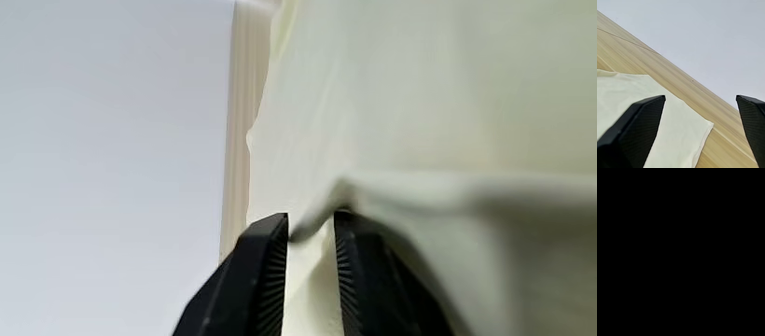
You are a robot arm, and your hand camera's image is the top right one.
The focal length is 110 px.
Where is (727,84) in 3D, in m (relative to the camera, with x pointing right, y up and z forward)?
(0.247, -0.001, 0.544)

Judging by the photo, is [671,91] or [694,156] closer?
[694,156]

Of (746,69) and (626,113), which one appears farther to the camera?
(746,69)

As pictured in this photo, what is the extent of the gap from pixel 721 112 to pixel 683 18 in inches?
20.81

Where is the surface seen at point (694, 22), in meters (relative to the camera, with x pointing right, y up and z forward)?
(0.073, 0.325, 0.584)

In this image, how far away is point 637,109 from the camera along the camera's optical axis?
0.065 metres

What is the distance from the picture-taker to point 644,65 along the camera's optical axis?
450 millimetres

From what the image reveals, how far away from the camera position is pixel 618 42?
0.505m

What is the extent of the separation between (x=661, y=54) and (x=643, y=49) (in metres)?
0.106

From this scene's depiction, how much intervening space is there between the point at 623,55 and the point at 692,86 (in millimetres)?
313

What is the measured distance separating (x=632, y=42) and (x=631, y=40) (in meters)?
0.031

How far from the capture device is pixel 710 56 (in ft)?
1.861

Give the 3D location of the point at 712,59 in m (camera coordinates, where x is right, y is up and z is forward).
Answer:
(0.167, 0.130, 0.566)

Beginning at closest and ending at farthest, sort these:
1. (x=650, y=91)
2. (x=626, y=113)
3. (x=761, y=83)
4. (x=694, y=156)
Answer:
(x=626, y=113), (x=694, y=156), (x=650, y=91), (x=761, y=83)

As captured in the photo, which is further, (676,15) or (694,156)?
(676,15)

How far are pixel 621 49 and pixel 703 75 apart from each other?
398 mm

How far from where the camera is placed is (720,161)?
0.220m

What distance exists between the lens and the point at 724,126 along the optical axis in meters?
0.354

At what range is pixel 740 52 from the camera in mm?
508

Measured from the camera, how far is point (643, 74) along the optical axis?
38.1cm

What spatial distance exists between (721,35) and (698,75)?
227 mm

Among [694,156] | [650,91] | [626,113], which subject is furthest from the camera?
[650,91]

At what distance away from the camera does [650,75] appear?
0.402m
